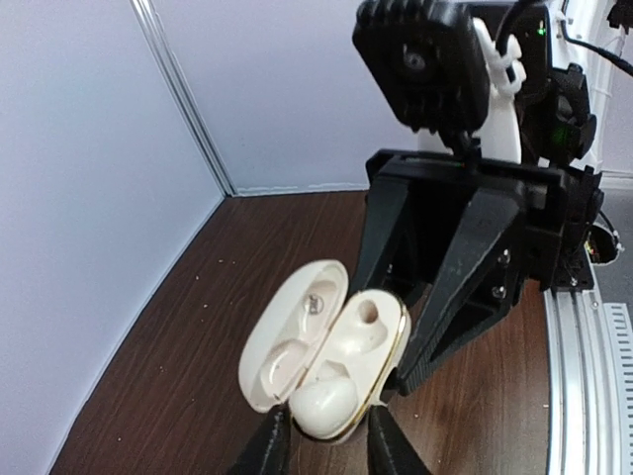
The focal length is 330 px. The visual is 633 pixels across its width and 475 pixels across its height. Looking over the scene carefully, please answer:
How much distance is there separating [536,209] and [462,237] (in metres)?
0.044

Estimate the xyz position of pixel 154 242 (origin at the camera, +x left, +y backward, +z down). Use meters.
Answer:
(0.375, -0.671, -0.010)

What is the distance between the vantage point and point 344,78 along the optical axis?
0.585 metres

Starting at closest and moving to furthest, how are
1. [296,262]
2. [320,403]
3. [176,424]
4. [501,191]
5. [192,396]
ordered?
[320,403] < [501,191] < [176,424] < [192,396] < [296,262]

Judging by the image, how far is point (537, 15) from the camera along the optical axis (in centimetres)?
11.9

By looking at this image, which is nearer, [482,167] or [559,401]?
[482,167]

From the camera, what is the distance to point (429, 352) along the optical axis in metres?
0.106

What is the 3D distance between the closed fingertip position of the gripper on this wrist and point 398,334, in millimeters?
34

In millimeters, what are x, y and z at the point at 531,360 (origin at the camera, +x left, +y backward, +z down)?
(-250, -335, 136)

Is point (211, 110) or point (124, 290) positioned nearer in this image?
point (124, 290)

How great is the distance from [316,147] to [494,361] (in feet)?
1.841

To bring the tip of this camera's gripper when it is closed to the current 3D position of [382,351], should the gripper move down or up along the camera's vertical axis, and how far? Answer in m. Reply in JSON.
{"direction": "up", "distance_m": 0.023}

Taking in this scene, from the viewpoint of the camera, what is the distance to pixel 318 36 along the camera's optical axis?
53.8 centimetres

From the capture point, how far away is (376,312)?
0.353 feet

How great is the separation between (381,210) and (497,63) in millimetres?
75

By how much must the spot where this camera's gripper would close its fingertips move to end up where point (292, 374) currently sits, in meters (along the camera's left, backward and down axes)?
(0.011, -0.003, -0.014)

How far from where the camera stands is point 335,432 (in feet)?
0.272

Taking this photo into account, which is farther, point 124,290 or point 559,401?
point 124,290

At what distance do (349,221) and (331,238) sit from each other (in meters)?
0.053

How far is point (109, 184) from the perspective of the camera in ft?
1.839

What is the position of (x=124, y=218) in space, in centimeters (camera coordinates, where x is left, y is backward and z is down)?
(41.1, -59.7, -6.0)

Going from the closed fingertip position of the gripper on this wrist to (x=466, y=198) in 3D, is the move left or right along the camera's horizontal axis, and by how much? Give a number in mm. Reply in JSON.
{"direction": "right", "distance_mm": 57}

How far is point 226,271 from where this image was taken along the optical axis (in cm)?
61.8

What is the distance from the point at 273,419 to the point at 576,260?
0.494m

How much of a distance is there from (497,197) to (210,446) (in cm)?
43.5

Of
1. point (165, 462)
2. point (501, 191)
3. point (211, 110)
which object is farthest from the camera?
point (211, 110)

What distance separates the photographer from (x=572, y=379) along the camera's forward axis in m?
0.296
